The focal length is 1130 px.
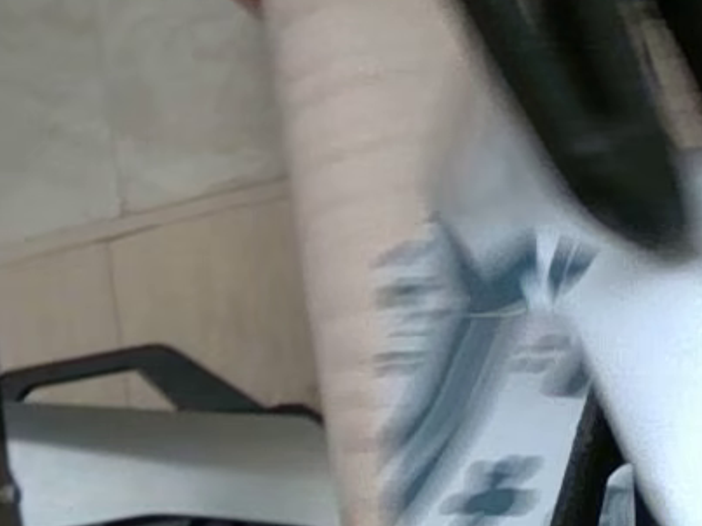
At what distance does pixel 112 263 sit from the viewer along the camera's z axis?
1.292 metres

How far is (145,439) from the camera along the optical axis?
0.879 m

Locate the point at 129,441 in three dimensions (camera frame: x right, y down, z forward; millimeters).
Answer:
(-162, 135, 879)

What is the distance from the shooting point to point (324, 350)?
0.988 feet

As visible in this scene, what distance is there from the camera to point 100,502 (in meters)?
0.870

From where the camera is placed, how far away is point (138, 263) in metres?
1.282

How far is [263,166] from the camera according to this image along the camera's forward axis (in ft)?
4.213

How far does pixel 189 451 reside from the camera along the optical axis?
0.865 meters

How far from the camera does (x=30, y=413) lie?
918 millimetres

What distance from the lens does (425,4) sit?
1.026ft
